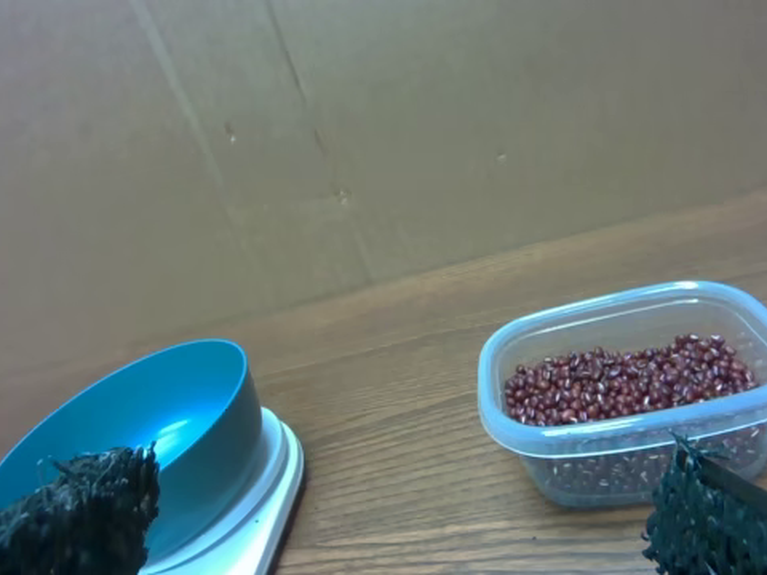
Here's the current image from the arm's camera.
If the white scale at (234, 548) were pushed directly toward the centre of the photo, which way would it move in the image, left or right? -> Right
In an upside-down mirrored copy of this picture, flipped only top to bottom, which half holds the part of the white scale at (234, 548): right or left? -> Left
